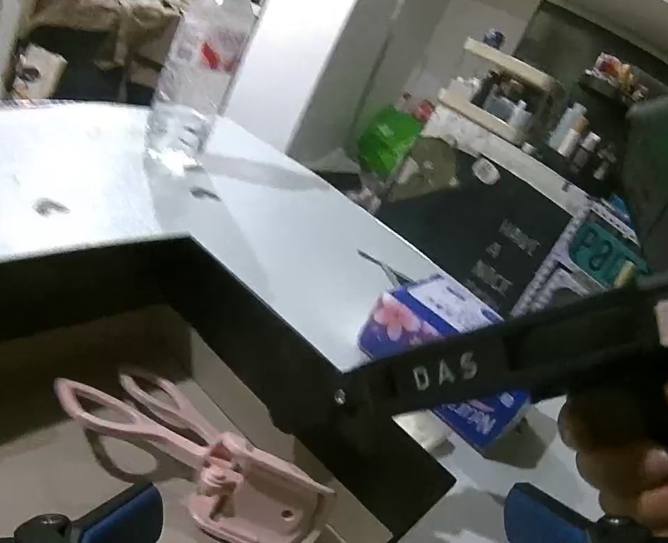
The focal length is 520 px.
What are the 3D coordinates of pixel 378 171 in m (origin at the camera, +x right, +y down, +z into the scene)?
(0.168, -0.381, 1.951)

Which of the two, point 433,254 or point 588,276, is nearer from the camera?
point 588,276

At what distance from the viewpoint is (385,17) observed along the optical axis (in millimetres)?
1751

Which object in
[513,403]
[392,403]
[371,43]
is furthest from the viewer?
[371,43]

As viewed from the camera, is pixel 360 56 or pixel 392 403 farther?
pixel 360 56

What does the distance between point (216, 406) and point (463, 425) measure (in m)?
0.156

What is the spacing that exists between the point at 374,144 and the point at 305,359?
1.866 metres

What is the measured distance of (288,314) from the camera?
0.350m

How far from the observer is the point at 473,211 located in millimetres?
1542

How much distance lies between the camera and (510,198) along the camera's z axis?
146.0 cm

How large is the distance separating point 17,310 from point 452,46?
6.795 feet

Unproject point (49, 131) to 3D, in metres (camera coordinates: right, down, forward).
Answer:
(-0.283, -0.153, 0.460)

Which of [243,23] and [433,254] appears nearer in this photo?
[243,23]

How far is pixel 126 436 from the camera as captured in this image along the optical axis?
18.3 cm

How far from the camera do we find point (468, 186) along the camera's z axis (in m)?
1.556

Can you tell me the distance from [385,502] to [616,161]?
1.471 m

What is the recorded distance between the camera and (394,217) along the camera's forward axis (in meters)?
1.744

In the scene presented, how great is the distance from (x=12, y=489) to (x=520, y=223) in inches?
57.20

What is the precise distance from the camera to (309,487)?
177 millimetres

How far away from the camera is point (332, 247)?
477 millimetres

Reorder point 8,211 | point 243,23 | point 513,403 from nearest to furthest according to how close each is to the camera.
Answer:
1. point 513,403
2. point 8,211
3. point 243,23

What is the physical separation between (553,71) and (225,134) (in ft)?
4.721

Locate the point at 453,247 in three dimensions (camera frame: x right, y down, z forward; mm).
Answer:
(367, -80, 1589)
